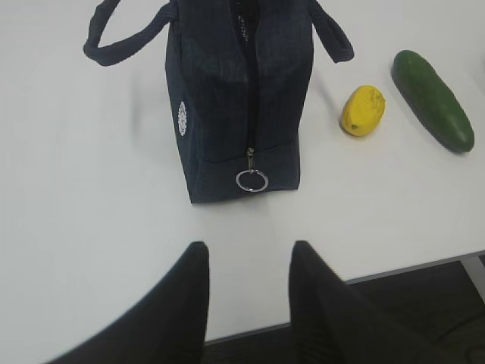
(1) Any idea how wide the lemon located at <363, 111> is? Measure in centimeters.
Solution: Approx. 4.8 centimeters.
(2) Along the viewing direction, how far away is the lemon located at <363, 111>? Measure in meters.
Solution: Approx. 0.483 meters.
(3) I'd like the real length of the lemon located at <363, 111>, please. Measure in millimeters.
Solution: Approx. 72 millimeters.
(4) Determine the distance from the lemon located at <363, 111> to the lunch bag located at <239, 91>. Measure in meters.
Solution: Approx. 0.237 meters.
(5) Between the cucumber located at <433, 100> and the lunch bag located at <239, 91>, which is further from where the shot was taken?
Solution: The cucumber.
